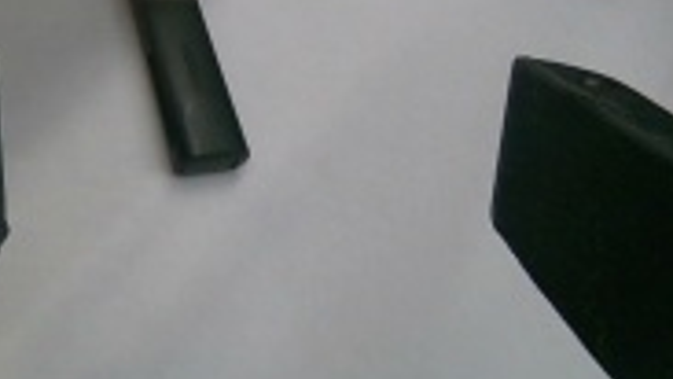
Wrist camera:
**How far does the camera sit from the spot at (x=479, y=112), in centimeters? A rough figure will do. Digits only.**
24

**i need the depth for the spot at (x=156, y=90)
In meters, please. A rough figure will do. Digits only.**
0.19

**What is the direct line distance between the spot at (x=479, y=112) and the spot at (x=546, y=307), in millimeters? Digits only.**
56

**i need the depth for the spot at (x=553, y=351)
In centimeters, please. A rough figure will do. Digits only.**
22

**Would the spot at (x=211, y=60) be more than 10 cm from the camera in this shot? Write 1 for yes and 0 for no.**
1

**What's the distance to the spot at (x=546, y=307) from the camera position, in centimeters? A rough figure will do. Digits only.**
22

